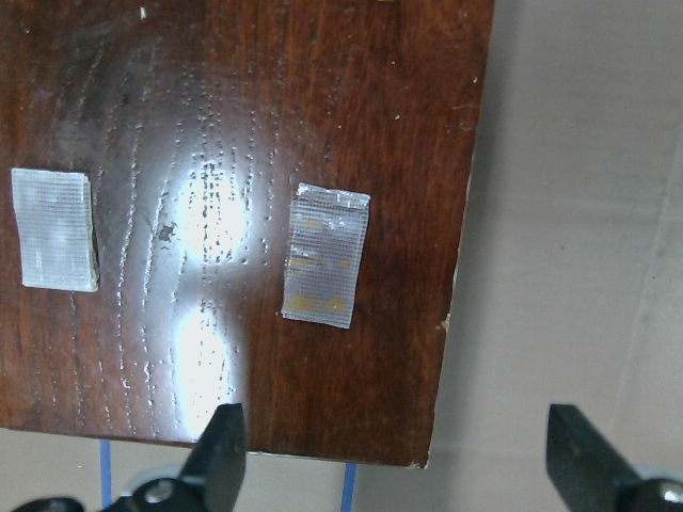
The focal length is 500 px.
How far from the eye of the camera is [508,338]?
427mm

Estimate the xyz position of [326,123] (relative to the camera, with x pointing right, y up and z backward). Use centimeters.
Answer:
(-1.0, 5.3, -20.2)

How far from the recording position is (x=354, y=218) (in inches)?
8.24

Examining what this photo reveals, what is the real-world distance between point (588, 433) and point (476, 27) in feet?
0.49

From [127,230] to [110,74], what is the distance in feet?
0.21

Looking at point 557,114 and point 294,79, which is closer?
point 294,79

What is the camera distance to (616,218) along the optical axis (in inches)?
15.79

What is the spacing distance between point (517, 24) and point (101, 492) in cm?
53.5

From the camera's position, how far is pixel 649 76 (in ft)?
1.23

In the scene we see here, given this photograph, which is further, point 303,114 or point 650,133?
point 650,133

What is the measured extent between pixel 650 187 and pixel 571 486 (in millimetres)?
345

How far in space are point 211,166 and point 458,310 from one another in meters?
0.27

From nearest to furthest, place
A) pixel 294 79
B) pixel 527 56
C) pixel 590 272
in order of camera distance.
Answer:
1. pixel 294 79
2. pixel 527 56
3. pixel 590 272

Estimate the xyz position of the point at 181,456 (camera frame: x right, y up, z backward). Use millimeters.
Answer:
(-153, -183, -454)

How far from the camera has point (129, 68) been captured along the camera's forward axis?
0.20 metres

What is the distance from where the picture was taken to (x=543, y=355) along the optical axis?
1.412 ft

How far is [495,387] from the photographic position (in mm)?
439

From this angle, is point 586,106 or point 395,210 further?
point 586,106

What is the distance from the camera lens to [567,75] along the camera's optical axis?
0.38 meters

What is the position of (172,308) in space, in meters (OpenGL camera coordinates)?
(-0.079, -0.024, -0.222)

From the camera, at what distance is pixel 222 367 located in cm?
22.8

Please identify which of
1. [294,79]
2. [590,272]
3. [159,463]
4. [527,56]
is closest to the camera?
[294,79]

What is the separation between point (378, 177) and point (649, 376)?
0.37 m
